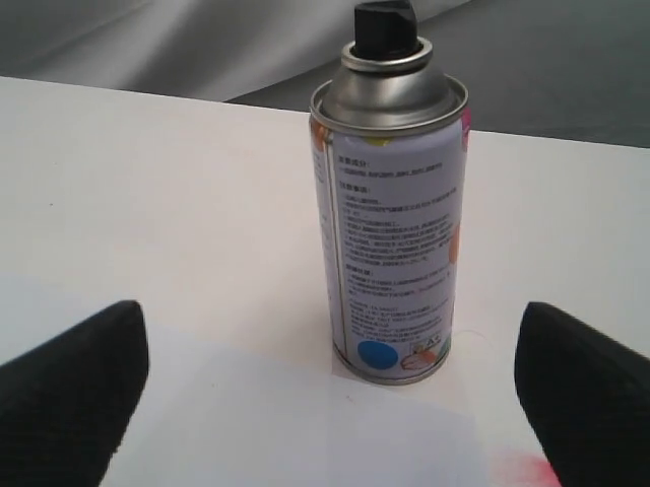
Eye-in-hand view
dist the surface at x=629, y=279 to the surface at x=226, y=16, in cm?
They're about 65.1 cm apart.

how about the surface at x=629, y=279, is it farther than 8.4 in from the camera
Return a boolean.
True

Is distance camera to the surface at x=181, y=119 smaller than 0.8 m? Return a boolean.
True

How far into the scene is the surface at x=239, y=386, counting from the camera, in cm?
24.4 cm from the camera.

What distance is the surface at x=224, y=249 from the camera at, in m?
About 0.334 m.

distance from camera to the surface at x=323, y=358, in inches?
Depth: 10.0 in.

